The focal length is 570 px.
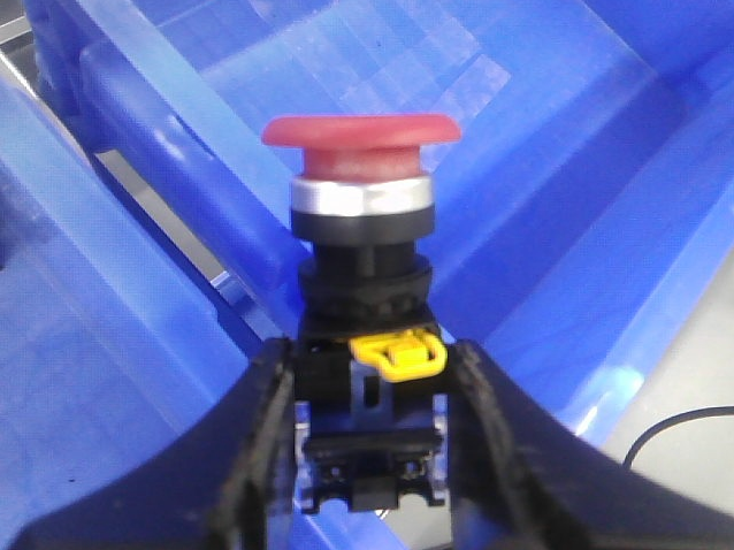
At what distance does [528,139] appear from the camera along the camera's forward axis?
466mm

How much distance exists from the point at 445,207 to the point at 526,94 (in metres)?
0.144

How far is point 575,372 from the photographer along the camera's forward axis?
0.734 ft

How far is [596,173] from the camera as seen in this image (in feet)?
1.546

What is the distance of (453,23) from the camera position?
49.2 cm

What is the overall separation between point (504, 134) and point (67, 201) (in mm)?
364

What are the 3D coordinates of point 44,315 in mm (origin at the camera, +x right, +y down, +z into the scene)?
(-179, 22, 320)

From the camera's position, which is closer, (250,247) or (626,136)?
(250,247)

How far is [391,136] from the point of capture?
102 mm

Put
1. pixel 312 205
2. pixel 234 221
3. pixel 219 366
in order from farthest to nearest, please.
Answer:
pixel 234 221 → pixel 219 366 → pixel 312 205

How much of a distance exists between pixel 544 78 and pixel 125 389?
0.415 metres

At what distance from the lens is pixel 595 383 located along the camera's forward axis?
0.681 ft

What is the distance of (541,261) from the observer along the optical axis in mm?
426

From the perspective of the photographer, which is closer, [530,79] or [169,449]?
[169,449]

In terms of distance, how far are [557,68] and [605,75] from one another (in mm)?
49

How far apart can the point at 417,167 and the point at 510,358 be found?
0.223m

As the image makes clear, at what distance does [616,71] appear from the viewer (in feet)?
1.714

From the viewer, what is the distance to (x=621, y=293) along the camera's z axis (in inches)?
10.20

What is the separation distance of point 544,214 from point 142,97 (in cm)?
32.2

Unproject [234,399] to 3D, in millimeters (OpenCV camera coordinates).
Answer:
(-22, 20, 94)

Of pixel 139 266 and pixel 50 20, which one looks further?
pixel 50 20

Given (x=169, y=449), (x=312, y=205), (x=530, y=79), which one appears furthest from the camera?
(x=530, y=79)

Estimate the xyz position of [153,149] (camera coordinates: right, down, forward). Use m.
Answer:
(-0.082, -0.048, 0.217)
